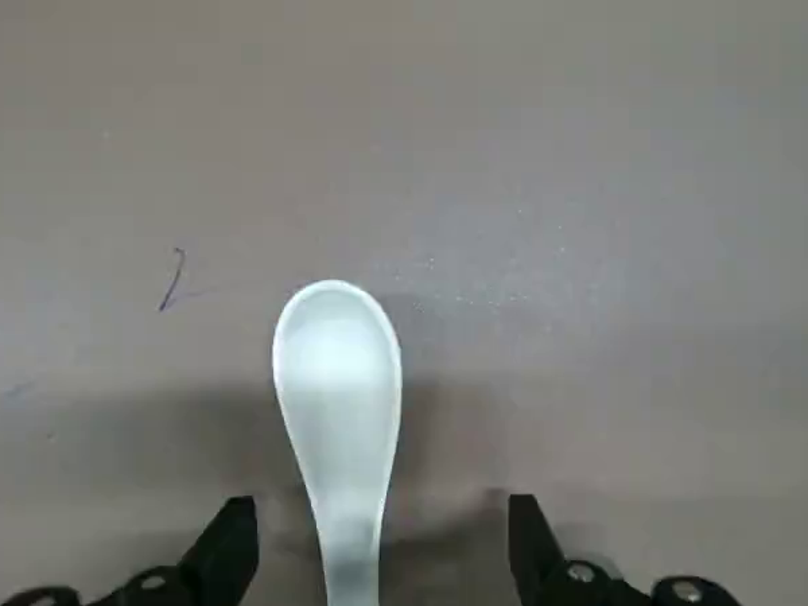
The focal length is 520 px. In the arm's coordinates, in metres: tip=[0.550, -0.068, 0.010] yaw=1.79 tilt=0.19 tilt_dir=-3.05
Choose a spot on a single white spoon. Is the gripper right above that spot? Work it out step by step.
Single white spoon: pixel (335, 419)
Going straight down, the gripper lands at: (386, 508)
Offset right in the picture ~ -0.013 m
Offset up in the picture ~ 0.028 m
Picture right, in the arm's axes = (cos(yaw), sin(yaw)) = (cos(1.79), sin(1.79)) = (-0.217, 0.976)
Picture up, in the arm's axes = (-sin(yaw), cos(yaw)) = (-0.976, -0.217)
Move = offset right * picture right + offset up * picture up = -0.013 * (-0.217, 0.976) + 0.028 * (-0.976, -0.217) = (-0.025, -0.019) m
Target = tip + move = (0.550, -0.068) + (-0.025, -0.019) = (0.525, -0.087) m
Length of the move = sqrt((-0.025)**2 + (-0.019)**2) = 0.031 m
Lined up (within 0.02 m)? 0.031 >= 0.02, so no
